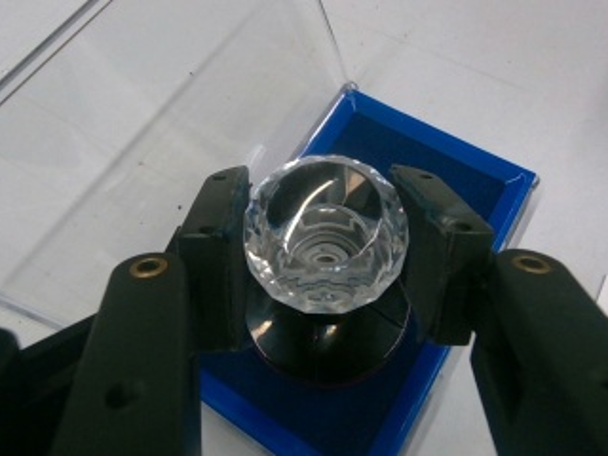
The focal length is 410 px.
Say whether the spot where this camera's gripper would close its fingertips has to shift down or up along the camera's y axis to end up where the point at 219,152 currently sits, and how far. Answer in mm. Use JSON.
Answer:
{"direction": "up", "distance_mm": 29}

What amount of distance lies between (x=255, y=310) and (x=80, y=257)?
0.323 feet

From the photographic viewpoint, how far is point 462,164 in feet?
0.533

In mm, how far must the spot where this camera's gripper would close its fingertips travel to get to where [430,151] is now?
79

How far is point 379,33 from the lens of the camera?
0.208 metres

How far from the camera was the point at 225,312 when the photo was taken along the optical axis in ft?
0.273

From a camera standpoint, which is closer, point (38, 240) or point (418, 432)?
point (418, 432)

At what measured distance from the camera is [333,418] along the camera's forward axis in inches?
5.09

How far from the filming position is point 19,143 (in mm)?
192

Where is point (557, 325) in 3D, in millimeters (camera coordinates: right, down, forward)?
(38, 15, 61)

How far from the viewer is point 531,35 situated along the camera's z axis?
8.02 inches

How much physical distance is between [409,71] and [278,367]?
6.09 inches

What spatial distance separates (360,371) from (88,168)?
0.496ft

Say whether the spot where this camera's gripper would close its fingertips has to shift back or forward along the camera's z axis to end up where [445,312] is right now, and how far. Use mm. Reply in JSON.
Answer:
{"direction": "back", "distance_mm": 25}

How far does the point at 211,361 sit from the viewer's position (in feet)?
0.450

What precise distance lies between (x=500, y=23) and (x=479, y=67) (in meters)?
0.031

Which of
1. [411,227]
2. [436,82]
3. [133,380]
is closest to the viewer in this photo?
[133,380]

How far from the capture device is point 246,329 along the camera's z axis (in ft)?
0.330

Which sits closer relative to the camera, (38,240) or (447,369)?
(447,369)

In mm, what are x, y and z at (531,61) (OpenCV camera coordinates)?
(109, -80, 197)

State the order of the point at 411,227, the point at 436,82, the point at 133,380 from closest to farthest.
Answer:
the point at 133,380 < the point at 411,227 < the point at 436,82

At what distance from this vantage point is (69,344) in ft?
0.229

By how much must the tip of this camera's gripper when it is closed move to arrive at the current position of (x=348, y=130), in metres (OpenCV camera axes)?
(0.015, -0.036, 0.062)

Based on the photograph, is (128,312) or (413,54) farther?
(413,54)

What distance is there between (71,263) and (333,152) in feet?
0.382

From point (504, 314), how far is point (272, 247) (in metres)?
0.046

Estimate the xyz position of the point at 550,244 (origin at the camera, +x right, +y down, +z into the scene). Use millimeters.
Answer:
(97, 6, 163)
